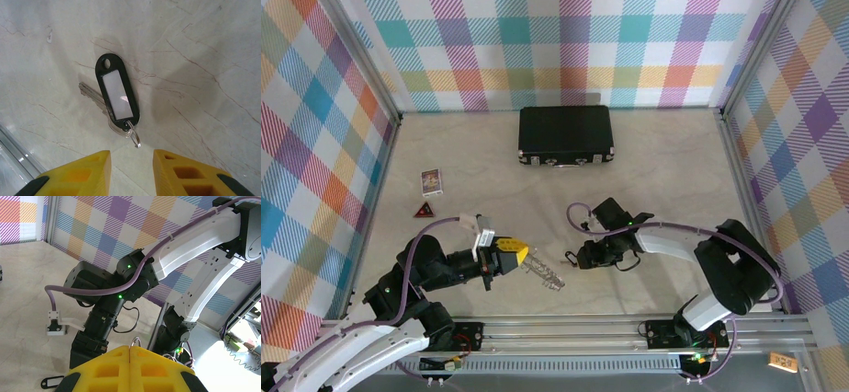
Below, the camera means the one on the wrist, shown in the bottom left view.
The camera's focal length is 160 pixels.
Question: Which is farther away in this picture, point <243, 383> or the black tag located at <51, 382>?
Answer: Of the pair point <243, 383> and the black tag located at <51, 382>, the one farther out is point <243, 383>.

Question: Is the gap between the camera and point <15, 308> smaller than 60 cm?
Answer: Yes

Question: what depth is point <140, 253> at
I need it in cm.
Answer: The camera sees point <140, 253> at a depth of 30.2 cm.

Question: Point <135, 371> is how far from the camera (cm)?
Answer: Along the camera's viewing axis, point <135, 371> is 6.5 cm out.

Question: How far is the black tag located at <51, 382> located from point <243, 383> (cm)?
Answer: In the real scene, the black tag located at <51, 382> and point <243, 383> are separated by 60.3 cm, point to point.

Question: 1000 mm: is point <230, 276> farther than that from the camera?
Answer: No

